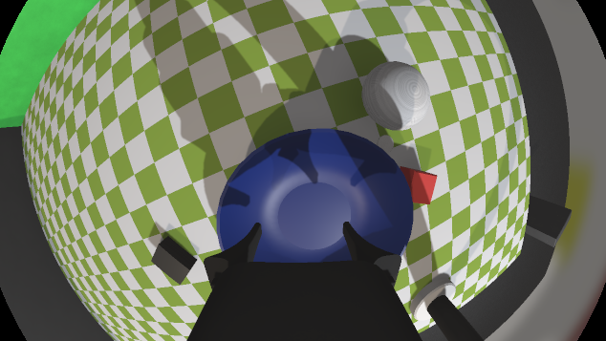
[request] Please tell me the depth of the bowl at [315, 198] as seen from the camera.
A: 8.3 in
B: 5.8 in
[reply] A: 8.3 in
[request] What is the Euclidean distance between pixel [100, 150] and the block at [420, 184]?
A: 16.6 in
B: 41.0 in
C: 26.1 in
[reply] A: 16.6 in
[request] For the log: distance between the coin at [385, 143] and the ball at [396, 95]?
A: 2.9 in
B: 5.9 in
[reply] A: 2.9 in
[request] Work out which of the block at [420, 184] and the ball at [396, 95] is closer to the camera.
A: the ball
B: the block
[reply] A: the ball
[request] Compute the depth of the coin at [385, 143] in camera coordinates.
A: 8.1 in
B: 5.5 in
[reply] A: 8.1 in
